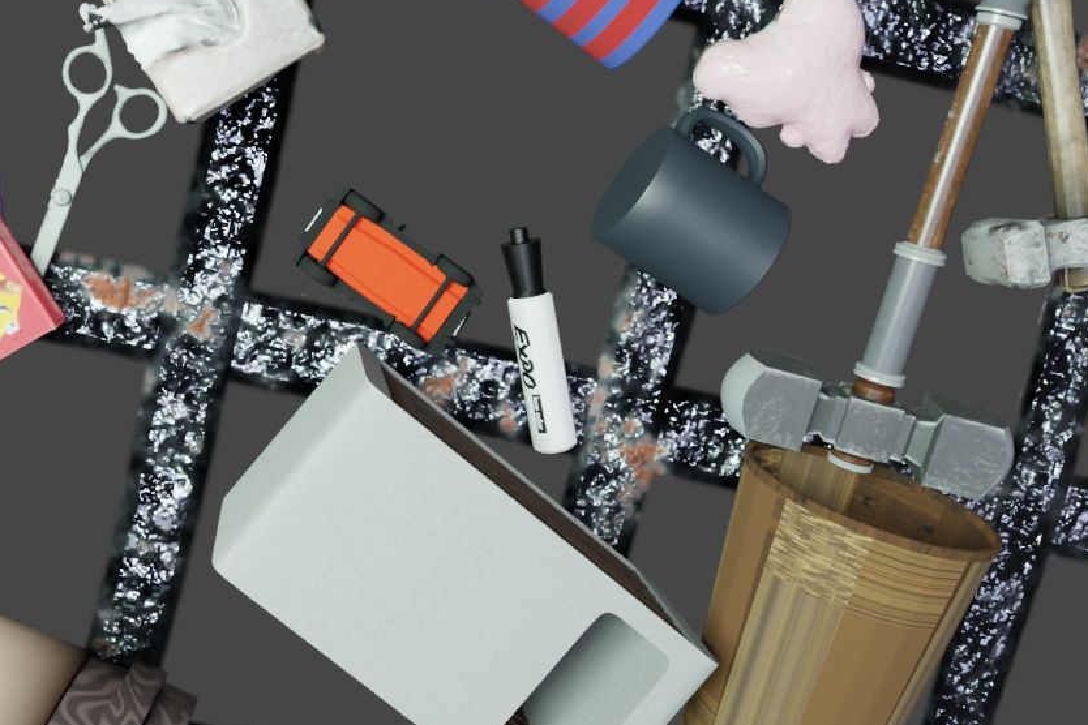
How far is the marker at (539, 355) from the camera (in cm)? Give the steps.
Opposite edges: (516, 228), (556, 453)
Real span across the line of sight ~ 12.7 cm
Span in the image = sqrt((556 - 516)**2 + (453 - 228)**2) = 229 px
Focal length ~ 1200 px
Depth = focal length * real span / span in the image = 1200 * 12.7 / 229 = 66.6 cm
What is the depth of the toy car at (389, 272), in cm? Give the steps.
Opposite edges: (312, 219), (463, 325)
Real span across the line of sight ~ 9.8 cm
Span in the image = sqrt((463 - 312)**2 + (325 - 219)**2) = 184 px
Depth = focal length * real span / span in the image = 1200 * 9.8 / 184 = 63.9 cm
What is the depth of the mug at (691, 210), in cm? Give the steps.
Opposite edges: (627, 158), (777, 257)
Real span across the line of sight ~ 9.7 cm
Span in the image = sqrt((777 - 627)**2 + (257 - 158)**2) = 180 px
Depth = focal length * real span / span in the image = 1200 * 9.7 / 180 = 64.7 cm
